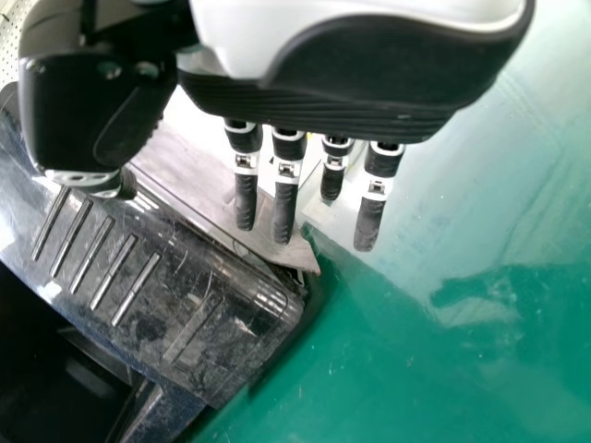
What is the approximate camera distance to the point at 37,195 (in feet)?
0.556

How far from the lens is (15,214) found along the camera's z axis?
17.0 centimetres

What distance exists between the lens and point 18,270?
176mm

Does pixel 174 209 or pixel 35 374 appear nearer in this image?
pixel 174 209

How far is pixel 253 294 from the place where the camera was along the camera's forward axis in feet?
0.644

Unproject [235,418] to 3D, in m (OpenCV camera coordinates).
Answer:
(-0.060, 0.141, 0.212)

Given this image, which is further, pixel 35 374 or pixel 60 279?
pixel 35 374

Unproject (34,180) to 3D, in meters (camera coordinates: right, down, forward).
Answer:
(-0.177, -0.022, 0.168)

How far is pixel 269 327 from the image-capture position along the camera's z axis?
0.661 ft

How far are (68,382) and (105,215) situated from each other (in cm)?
45.7

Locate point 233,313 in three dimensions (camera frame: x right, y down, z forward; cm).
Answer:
(-5.3, 5.8, 19.7)

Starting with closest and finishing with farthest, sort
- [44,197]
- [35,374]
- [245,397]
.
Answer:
[44,197], [245,397], [35,374]

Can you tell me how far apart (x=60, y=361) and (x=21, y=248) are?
40.8 cm

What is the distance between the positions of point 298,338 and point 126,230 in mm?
127

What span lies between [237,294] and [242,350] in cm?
3.9

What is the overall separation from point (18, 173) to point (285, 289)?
0.617 ft

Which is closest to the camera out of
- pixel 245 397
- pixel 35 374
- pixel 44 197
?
pixel 44 197

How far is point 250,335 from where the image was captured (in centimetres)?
20.2

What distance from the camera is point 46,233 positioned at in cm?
17.5

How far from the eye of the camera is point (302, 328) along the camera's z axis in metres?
0.221

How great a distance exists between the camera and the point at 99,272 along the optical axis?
0.602 feet

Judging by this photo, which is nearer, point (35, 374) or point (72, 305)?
point (72, 305)

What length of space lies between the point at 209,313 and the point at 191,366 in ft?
0.149
